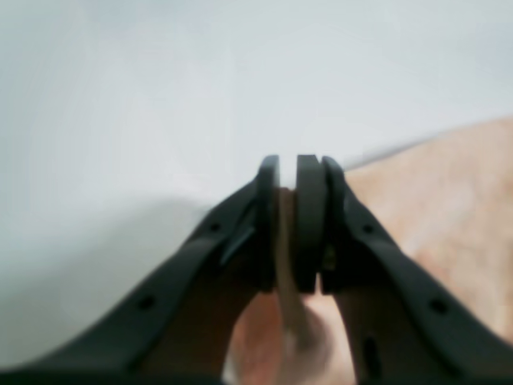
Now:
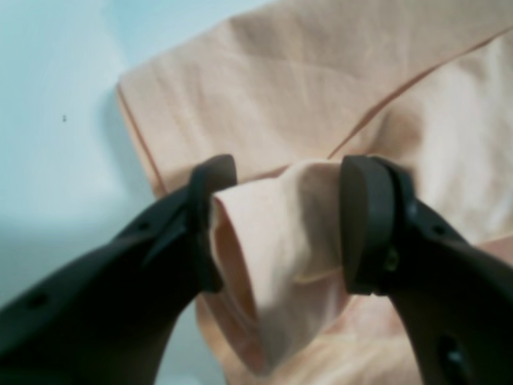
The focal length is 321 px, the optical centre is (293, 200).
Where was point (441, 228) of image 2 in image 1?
on the gripper
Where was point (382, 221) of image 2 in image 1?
moved
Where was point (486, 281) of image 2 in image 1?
on the gripper
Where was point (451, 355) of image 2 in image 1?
on the gripper
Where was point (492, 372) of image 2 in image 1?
on the gripper
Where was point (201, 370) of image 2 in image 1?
out of view
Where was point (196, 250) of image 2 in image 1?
on the gripper
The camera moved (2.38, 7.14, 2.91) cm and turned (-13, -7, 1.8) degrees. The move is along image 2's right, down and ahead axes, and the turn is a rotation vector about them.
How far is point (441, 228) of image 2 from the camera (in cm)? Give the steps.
In image 1: it moves with the camera, so can't triangulate
Estimated depth ≈ 8.3 cm
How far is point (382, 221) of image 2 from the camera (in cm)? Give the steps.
In image 1: it moved, so can't triangulate
Estimated depth ≈ 8.3 cm
